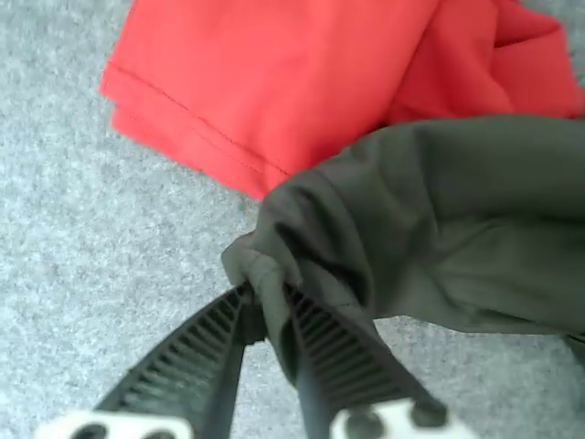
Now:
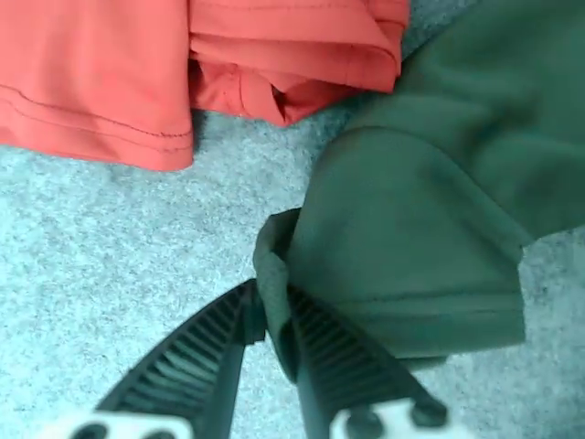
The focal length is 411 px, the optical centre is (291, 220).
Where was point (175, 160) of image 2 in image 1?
hidden
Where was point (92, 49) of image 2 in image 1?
[293, 114]
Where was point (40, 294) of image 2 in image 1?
[134, 285]
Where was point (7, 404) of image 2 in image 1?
[58, 377]
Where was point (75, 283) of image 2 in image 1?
[171, 285]
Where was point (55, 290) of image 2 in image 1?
[149, 286]
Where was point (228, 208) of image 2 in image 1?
hidden
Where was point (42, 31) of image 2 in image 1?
[251, 84]
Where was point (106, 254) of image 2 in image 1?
[209, 269]
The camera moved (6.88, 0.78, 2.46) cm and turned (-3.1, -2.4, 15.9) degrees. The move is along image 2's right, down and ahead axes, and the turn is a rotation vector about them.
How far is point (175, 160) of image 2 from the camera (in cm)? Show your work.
Same point in image 1: hidden, so can't triangulate
Depth ≈ 18.4 cm
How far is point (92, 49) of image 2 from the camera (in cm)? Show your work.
Same point in image 1: (293, 114)
Lens distortion: small
With the camera's turn undone = (293, 114) rotated by (3.1, 2.4, -15.9) degrees = (278, 91)
Parallax in x = 278 - 92 = 186 px
Pixels from centre = 278 - 291 = -13 px
Depth = (focal length * move right - pixels from centre * move ahead) / parallax = (411 * 6.88 - (-13) * 2.46) / 186 = (2827.68 - (-31.98)) / 186 = 2859.66 / 186 = 15.4 cm
